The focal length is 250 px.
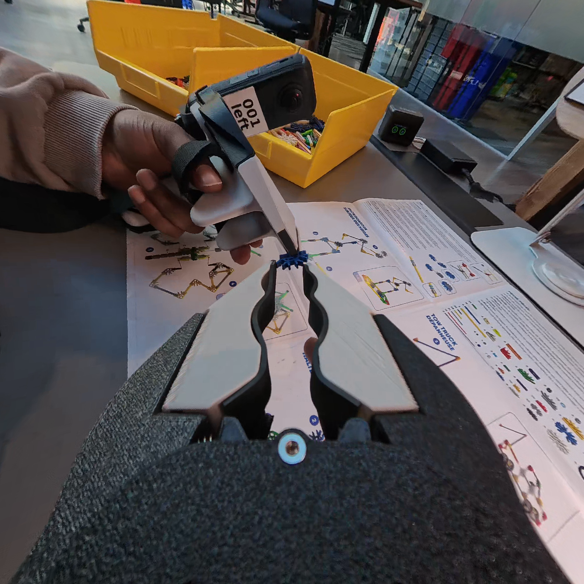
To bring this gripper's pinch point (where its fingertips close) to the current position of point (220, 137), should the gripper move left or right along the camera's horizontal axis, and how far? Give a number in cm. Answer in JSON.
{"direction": "left", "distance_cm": 4.7}

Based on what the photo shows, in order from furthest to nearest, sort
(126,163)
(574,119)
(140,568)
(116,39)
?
(116,39) → (574,119) → (126,163) → (140,568)

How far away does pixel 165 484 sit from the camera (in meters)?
0.046

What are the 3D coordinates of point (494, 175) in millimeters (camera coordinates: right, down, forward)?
(2241, -1289, 2708)

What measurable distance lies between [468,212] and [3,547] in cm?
60.0

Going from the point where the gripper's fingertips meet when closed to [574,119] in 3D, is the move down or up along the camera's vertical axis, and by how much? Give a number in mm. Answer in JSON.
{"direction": "up", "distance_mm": 184}

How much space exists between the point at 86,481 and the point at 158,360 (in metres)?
0.031

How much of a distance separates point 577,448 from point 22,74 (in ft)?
1.718

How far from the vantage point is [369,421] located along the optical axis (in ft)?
0.206

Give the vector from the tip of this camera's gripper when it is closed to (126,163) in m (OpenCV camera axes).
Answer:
(-0.131, -0.088, 0.041)

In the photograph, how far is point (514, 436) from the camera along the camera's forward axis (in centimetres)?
19.7

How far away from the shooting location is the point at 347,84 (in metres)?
0.475

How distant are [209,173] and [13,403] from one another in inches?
7.22

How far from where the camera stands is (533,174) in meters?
3.021

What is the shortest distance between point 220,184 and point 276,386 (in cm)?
14.8

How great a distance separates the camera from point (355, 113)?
33.3cm

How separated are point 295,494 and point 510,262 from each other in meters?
0.443

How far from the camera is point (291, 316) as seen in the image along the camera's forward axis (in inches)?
8.78

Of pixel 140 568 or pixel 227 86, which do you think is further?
pixel 227 86

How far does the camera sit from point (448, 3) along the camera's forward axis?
12.148ft

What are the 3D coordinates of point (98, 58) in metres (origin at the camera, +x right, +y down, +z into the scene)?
(-0.318, -0.383, 0.402)

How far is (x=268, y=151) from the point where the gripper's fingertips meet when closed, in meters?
0.255

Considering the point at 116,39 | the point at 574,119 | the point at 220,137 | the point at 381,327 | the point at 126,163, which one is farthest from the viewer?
the point at 116,39

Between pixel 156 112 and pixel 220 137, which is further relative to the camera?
pixel 156 112

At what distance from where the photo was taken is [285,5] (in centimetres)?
281.4

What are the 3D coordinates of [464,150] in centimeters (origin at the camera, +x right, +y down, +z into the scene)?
(215.5, -177.1, 306.4)

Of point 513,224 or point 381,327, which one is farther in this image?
point 513,224
